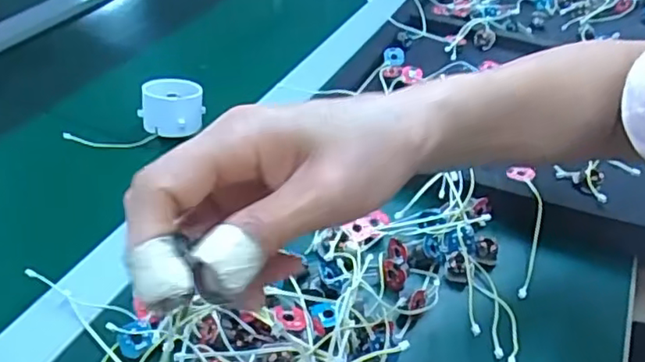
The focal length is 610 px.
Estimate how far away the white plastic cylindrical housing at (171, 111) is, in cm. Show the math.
Edge pixels: (137, 110), (205, 110)
Physical span ~ 5.9 cm
Span in the image = 205 - 137 = 68 px
Depth = focal length * physical span / span in the image = 610 * 5.9 / 68 = 52.9 cm
